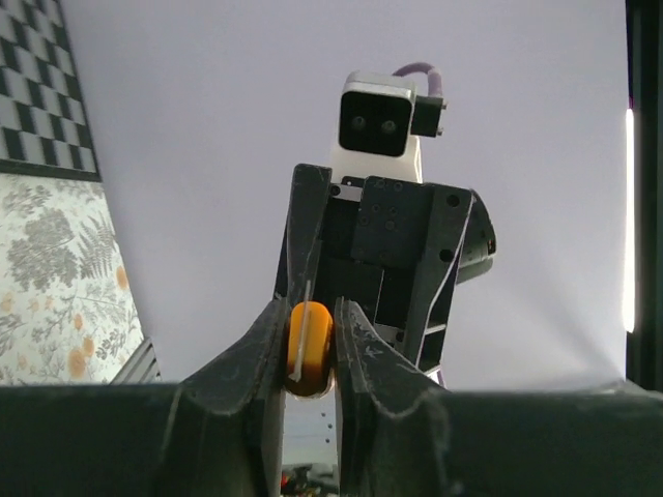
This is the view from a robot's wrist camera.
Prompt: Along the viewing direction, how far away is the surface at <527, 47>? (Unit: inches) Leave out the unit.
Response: 30.6

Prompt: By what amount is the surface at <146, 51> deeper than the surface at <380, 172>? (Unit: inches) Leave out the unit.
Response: 17.7

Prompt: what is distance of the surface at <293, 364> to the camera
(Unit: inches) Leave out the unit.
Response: 4.2

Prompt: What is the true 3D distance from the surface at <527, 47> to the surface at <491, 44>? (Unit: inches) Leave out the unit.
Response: 2.6

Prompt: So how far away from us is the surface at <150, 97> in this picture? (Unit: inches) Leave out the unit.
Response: 29.4

